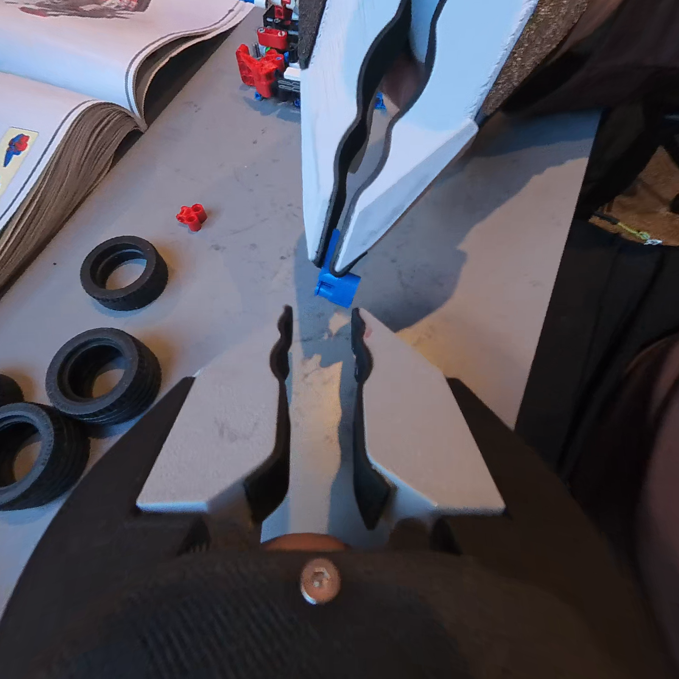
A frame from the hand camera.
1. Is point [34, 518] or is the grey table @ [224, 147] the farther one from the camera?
the grey table @ [224, 147]
